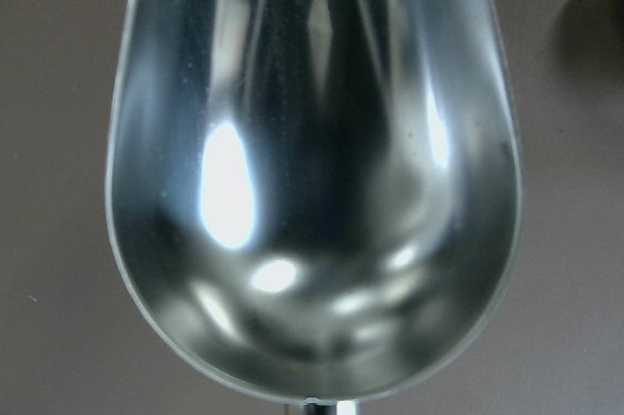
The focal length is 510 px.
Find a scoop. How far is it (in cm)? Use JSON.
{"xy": [314, 164], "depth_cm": 15.6}
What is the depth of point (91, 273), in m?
0.338
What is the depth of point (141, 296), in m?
0.142
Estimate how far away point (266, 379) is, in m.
0.131
